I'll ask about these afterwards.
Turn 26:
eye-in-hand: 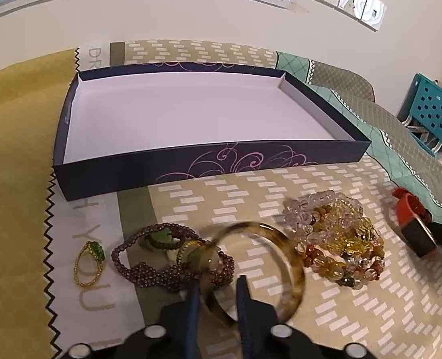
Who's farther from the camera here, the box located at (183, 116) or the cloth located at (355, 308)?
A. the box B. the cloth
A.
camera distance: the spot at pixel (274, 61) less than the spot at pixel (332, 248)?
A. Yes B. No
B.
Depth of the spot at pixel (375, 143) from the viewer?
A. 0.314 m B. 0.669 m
A.
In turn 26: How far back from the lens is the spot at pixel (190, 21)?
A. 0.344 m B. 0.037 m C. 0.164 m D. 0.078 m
A.
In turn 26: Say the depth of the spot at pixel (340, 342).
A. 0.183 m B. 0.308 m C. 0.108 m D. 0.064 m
C.
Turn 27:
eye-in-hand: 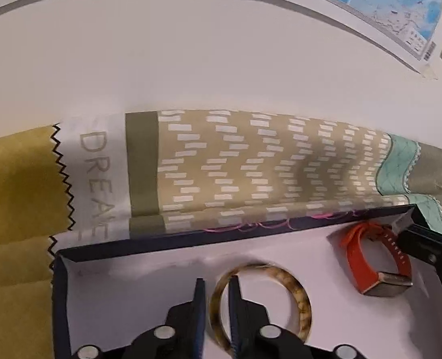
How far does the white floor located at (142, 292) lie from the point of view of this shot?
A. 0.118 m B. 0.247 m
A.
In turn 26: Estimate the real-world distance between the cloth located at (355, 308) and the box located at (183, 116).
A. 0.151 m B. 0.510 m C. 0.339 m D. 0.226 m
D.
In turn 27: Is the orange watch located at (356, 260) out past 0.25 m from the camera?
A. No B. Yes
A.
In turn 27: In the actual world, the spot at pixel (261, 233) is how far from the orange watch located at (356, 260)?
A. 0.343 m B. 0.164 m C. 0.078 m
C.
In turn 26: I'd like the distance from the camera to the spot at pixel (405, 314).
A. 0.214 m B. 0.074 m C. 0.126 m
C.
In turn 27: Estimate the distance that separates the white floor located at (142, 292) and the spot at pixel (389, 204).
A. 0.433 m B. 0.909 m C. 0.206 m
C.
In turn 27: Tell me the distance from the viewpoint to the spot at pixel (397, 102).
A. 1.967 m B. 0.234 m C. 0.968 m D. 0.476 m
B.
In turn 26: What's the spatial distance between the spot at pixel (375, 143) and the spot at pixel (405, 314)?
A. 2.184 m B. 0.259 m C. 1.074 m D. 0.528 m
B.
